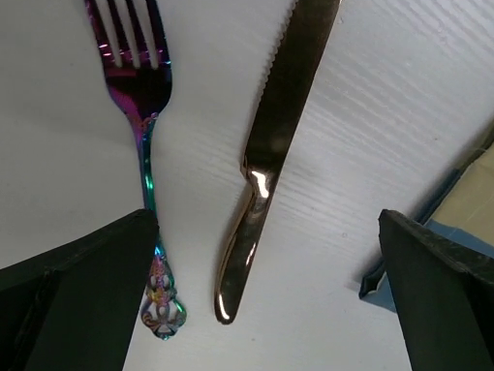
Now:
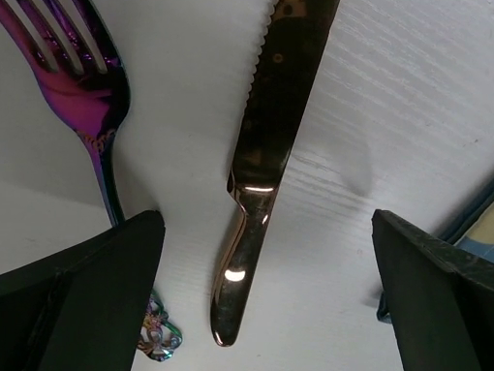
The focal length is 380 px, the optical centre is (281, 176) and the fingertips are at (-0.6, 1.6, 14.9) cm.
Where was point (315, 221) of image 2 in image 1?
[309, 203]
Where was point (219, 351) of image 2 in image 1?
[218, 332]
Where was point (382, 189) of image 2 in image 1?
[364, 177]
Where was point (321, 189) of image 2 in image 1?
[314, 174]
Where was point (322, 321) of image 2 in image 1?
[310, 304]
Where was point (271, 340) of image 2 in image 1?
[265, 322]
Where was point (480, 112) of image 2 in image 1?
[438, 115]
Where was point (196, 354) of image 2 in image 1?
[197, 334]
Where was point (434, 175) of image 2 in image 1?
[404, 167]
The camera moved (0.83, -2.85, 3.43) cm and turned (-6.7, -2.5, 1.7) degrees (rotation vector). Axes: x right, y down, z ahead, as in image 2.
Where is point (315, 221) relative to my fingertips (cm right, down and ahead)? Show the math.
Same point in image 1: (309, 203)
Lens distortion: small
Without the rotation = (309, 203) rotated by (6.7, 2.5, -1.7) degrees = (326, 157)
Shift in y = 157 - 221 = -64 px
Pixels from centre = 157 - 176 = -19 px
Depth = (focal length * move down - pixels from centre * move ahead) / shift = (380 * (-2.85) - (-19) * 3.43) / (-64) = (-1083 - (-65.17)) / (-64) = -1017.83 / (-64) = 15.9 cm
Right of the camera = (x - centre x) * depth / focal length = (315 - 281) * 15.9 / 380 = 1.4 cm
Down from the camera = (y - centre y) * depth / focal length = (221 - 176) * 15.9 / 380 = 1.9 cm
Offset = (right, down, depth) - fingertips = (1.4, 1.9, 15.9) - (-0.6, 1.6, 14.9) = (2.0, 0.3, 1.0) cm
Between the fingers? yes
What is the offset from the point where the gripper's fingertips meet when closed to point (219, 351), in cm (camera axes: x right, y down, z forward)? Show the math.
Same point in image 1: (218, 332)
Lens distortion: small
Without the rotation = (218, 332) rotated by (6.7, 2.5, -1.7) degrees = (241, 283)
Shift in y = 283 - 351 = -68 px
Pixels from centre = 283 - 176 = 107 px
Depth = (focal length * move down - pixels from centre * move ahead) / shift = (380 * (-2.85) - 107 * 3.43) / (-68) = (-1083 - 367.01) / (-68) = -1450.01 / (-68) = 21.3 cm
Right of the camera = (x - centre x) * depth / focal length = (219 - 281) * 21.3 / 380 = -3.5 cm
Down from the camera = (y - centre y) * depth / focal length = (351 - 176) * 21.3 / 380 = 9.8 cm
Offset = (right, down, depth) - fingertips = (-3.5, 9.8, 21.3) - (-0.6, 1.6, 14.9) = (-2.9, 8.2, 6.4) cm
Between the fingers? no
